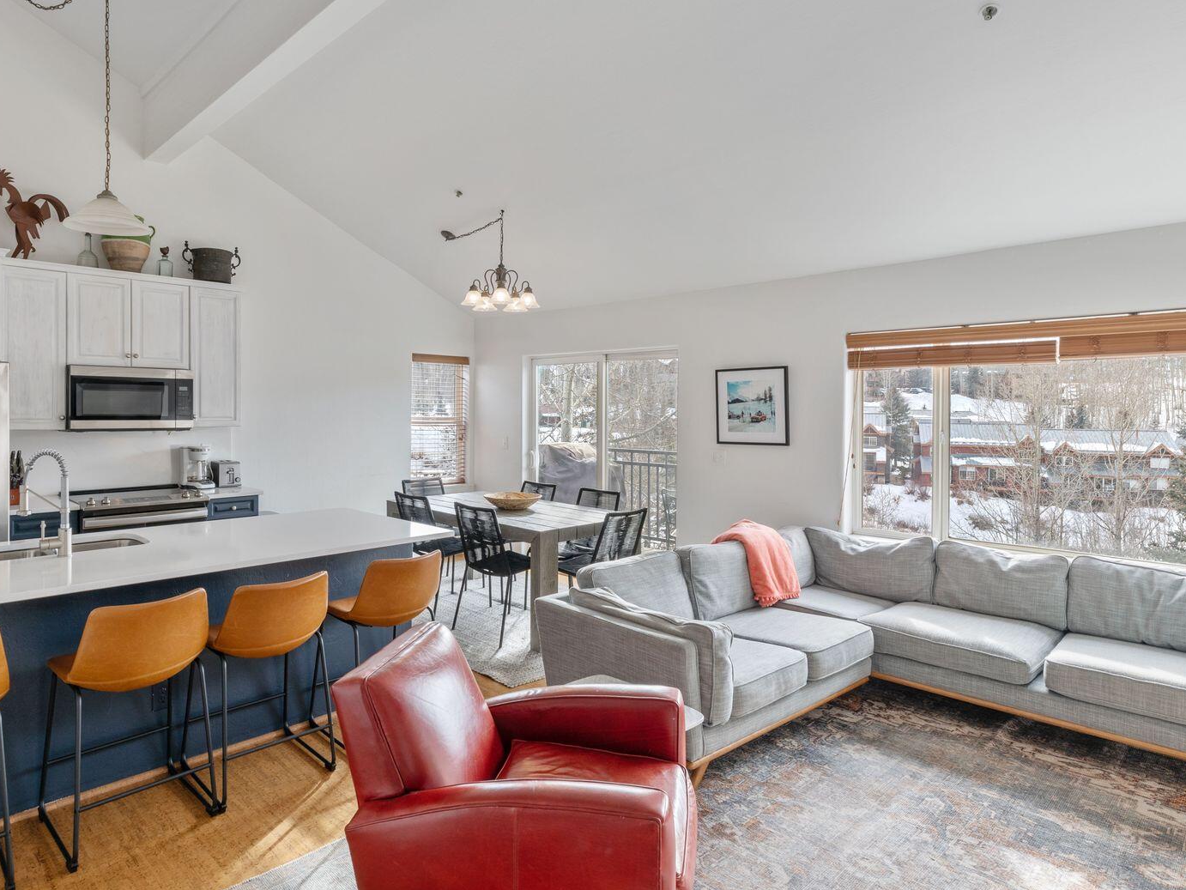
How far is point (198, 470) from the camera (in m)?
5.31
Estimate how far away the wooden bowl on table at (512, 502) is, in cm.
485.5
